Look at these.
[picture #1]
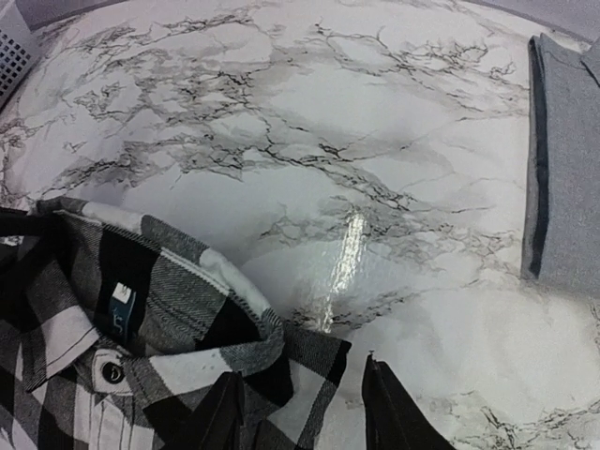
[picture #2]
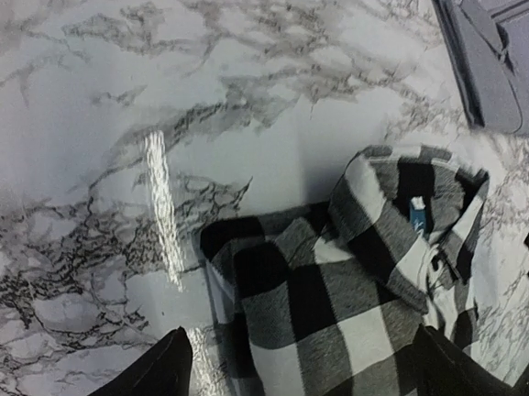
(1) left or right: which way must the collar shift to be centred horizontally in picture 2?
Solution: left
